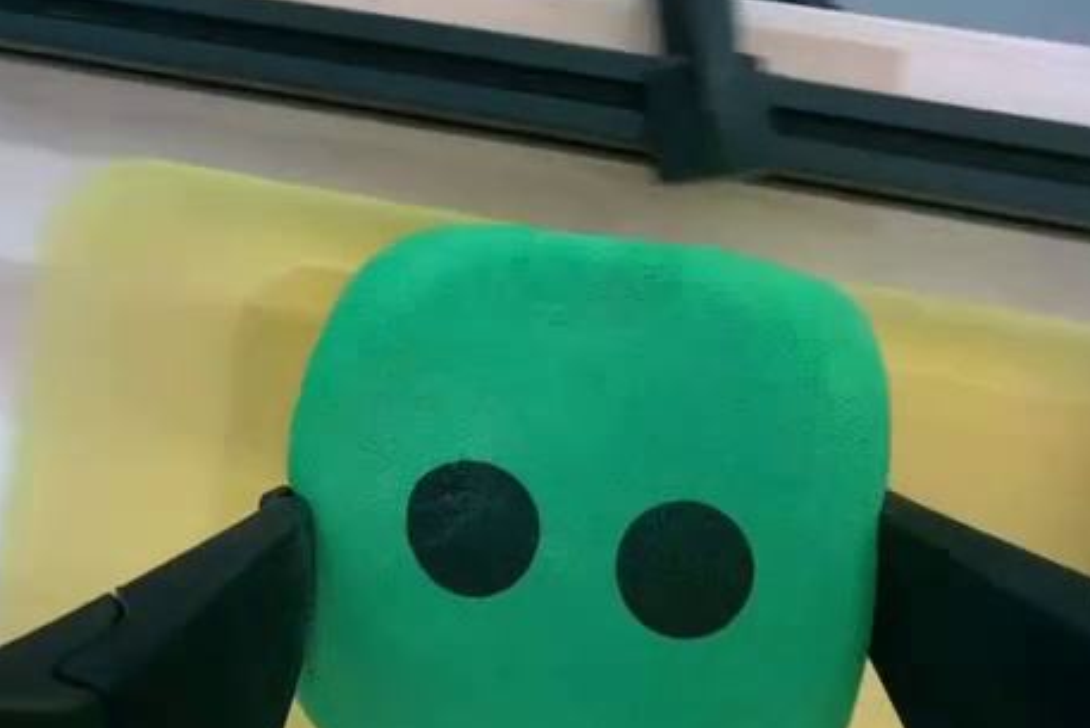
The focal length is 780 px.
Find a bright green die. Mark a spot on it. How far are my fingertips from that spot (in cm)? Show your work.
Where the fingertips would meet: pixel (602, 537), depth: about 10.9 cm
Bright green die: pixel (590, 426), depth: about 9.6 cm
Ahead = object depth - fingertip depth = 9.6 - 10.9 = -1.3 cm
Right of the fingertips: about -0.3 cm
Down from the fingertips: about -1.6 cm
Total distance = sqrt(ahead^2 + right^2 + down^2) = sqrt((-1.3)^2 + (-0.3)^2 + (-1.6)^2) = 2.1 cm
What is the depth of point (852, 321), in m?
0.10
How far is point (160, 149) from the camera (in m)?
0.20
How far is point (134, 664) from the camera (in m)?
0.06
